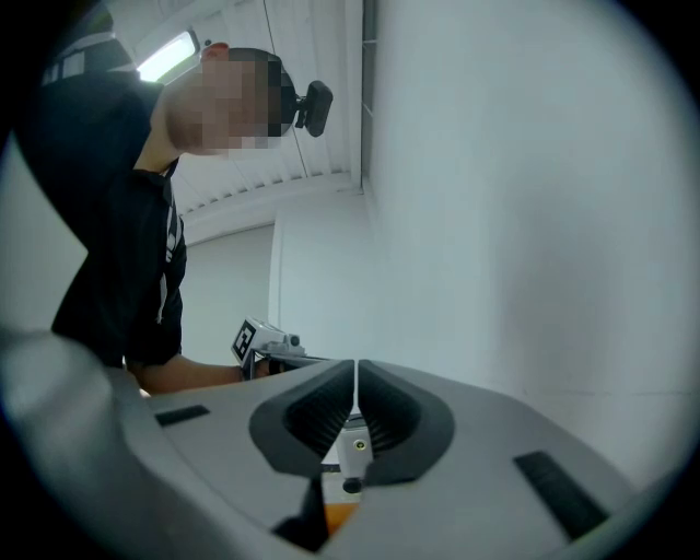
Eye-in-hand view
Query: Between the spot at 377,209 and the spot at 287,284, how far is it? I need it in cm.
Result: 102
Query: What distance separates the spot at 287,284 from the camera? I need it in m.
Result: 1.33
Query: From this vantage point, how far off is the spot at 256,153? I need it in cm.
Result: 126
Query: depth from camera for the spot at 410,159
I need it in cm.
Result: 68
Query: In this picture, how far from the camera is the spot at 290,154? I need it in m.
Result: 1.37
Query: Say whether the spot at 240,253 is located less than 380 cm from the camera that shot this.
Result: Yes.
